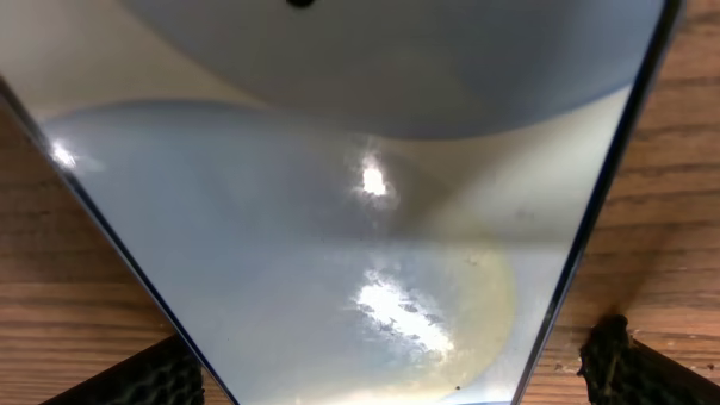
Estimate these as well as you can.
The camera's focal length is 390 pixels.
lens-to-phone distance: 0.048 metres.
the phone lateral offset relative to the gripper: 0.005 metres left.
